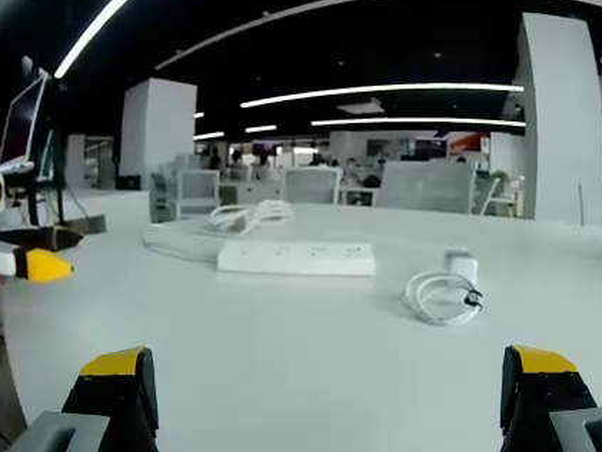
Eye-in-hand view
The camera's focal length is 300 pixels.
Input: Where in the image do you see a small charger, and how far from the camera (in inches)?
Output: (456, 265), 12.1 inches
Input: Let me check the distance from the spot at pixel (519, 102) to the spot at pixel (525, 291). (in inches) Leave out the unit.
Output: 188.6
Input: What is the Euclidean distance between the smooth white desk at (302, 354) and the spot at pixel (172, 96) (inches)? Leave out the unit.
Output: 229.9
